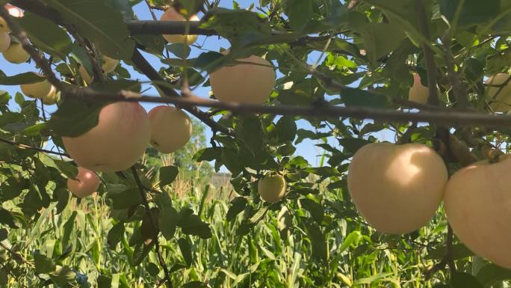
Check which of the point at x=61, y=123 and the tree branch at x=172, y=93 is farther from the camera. the tree branch at x=172, y=93
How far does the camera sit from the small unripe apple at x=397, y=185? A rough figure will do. roughly 479 mm
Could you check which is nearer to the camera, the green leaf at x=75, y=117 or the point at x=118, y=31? the green leaf at x=75, y=117
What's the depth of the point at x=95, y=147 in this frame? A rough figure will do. roughly 542 mm
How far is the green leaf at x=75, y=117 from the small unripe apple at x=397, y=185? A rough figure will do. roughly 240 mm
